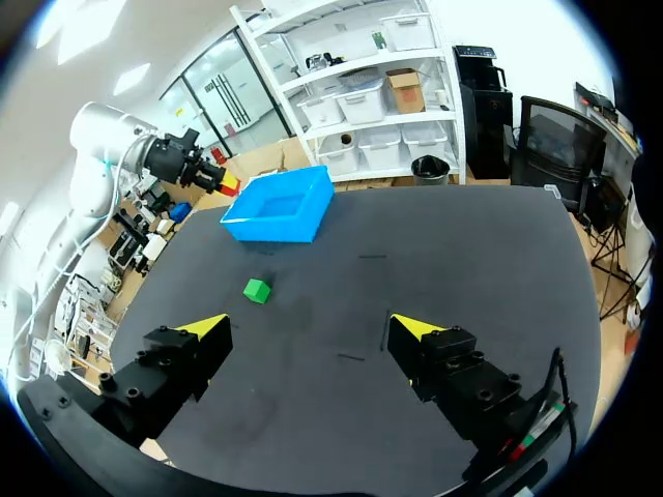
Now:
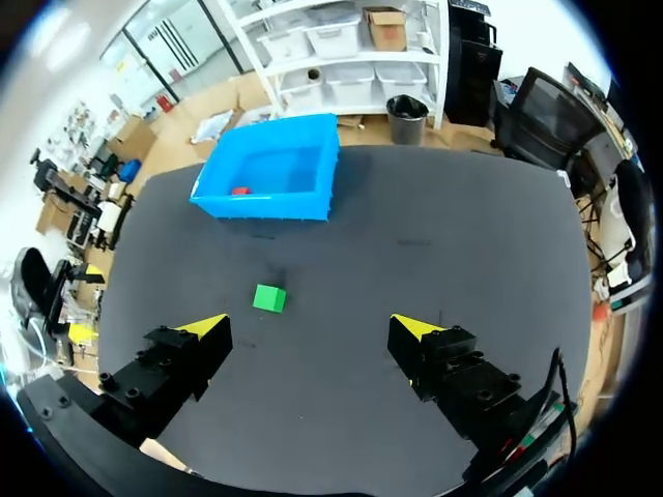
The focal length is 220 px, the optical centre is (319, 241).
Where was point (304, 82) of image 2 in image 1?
[338, 147]
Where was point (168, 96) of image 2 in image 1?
[222, 149]
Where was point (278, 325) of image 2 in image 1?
[258, 311]
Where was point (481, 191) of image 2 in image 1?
[445, 213]
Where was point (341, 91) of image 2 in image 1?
[372, 155]
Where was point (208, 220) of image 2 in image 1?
[233, 241]
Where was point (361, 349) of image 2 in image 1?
[313, 334]
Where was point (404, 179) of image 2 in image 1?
[376, 211]
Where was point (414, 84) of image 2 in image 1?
[436, 143]
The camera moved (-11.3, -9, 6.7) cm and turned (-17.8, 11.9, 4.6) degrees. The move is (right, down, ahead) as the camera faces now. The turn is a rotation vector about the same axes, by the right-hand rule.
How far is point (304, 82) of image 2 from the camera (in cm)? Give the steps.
In image 1: (338, 147)
Lens distortion: too large to triangulate
Depth by eye ≈ 113.5 cm
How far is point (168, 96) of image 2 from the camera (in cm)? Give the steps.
In image 1: (222, 149)
Lens distortion: too large to triangulate
Depth by eye ≈ 259.4 cm
